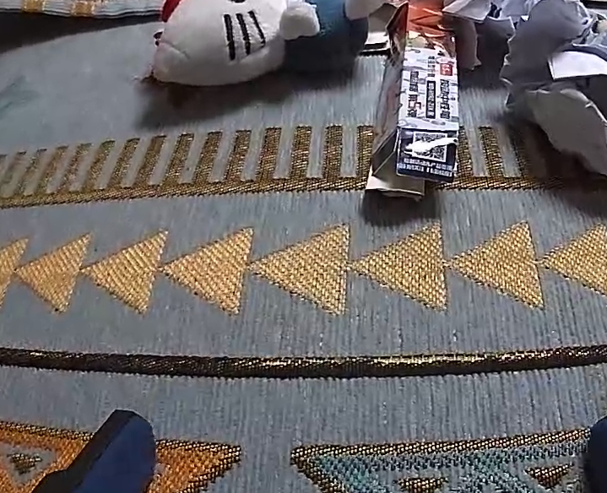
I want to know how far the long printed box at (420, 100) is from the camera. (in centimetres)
15.4
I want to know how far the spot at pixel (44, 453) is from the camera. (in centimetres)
11.4
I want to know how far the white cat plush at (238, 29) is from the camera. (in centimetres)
16.5
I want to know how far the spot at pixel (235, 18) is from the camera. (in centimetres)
16.5
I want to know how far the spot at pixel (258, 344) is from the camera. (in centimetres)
12.8
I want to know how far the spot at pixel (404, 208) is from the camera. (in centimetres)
15.0
